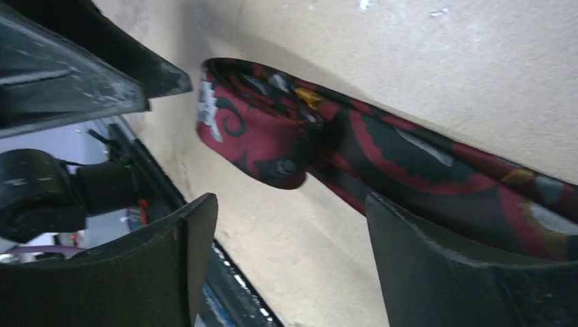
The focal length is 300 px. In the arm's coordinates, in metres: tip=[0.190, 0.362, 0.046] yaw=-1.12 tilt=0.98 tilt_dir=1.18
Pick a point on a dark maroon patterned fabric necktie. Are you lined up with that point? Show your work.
Dark maroon patterned fabric necktie: pixel (283, 126)
Where the gripper would land, going straight down: (333, 184)
Gap right in the picture ≈ -0.001 m
Gap up in the picture ≈ 0.036 m
Picture right, in the arm's axes = (cos(yaw), sin(yaw)) = (cos(-1.12), sin(-1.12)) = (0.436, -0.900)
Picture up, in the arm's axes = (-sin(yaw), cos(yaw)) = (0.900, 0.436)
Move = gap right × picture right + gap up × picture up = -0.001 × (0.436, -0.900) + 0.036 × (0.900, 0.436) = (0.032, 0.017) m
Goal = tip + move = (0.190, 0.362) + (0.032, 0.017) = (0.222, 0.379) m
Length of the move = √(0.032² + 0.017²) = 0.036 m
Lined up (within 0.02 m)? 0.036 ≥ 0.02, so no
